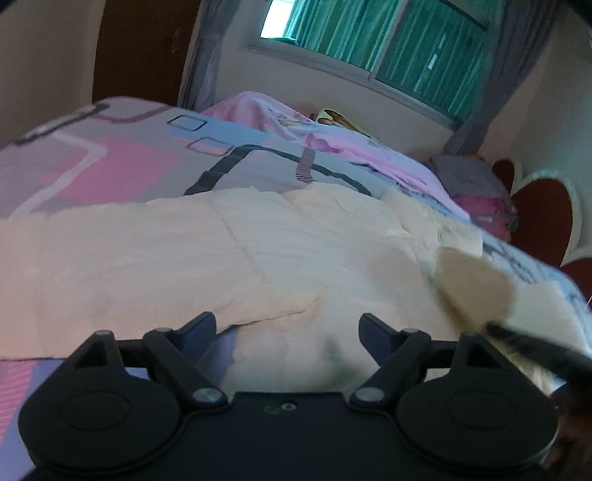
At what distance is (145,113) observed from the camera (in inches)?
17.00

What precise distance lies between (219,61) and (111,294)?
5.868ft

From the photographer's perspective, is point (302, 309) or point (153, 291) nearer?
point (153, 291)

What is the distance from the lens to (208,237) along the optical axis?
0.799ft

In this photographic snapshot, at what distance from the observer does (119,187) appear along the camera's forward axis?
271 millimetres

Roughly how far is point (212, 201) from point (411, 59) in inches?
72.75

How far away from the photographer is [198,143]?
403mm

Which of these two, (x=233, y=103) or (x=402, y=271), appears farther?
(x=233, y=103)

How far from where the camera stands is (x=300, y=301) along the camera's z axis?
0.227 meters

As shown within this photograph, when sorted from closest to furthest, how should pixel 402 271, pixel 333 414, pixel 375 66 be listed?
pixel 333 414 < pixel 402 271 < pixel 375 66

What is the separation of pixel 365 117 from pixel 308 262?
1683 mm

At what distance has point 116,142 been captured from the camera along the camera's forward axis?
33.3 cm

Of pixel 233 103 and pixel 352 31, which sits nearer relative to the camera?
pixel 233 103

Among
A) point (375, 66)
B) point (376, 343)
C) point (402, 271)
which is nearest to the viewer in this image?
point (376, 343)

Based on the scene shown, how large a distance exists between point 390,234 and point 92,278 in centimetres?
35.1

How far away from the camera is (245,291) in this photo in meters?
0.215

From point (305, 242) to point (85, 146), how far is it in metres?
0.357

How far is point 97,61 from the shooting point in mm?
1290

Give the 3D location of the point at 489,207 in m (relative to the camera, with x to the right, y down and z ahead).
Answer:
(1.064, -0.250, 1.206)

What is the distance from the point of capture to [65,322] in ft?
0.472

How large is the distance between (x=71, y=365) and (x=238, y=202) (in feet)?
0.825

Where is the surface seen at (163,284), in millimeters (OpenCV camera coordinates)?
(-101, 25, 196)

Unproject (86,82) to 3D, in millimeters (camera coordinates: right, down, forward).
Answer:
(-1611, -1322, 1353)
